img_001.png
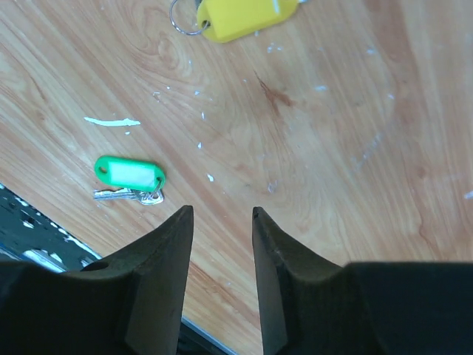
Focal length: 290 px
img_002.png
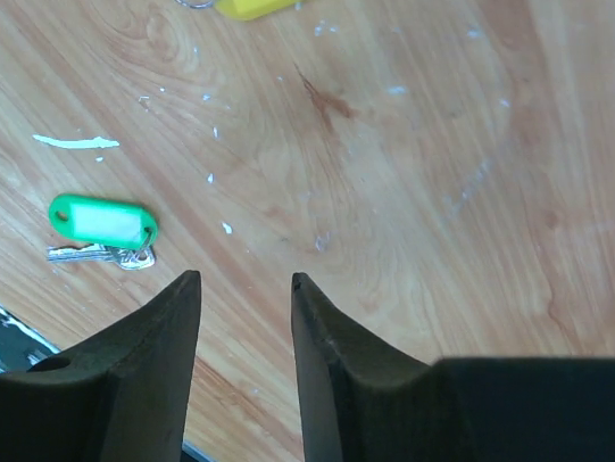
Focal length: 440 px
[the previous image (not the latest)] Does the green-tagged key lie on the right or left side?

Left.

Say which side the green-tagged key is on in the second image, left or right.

Left.

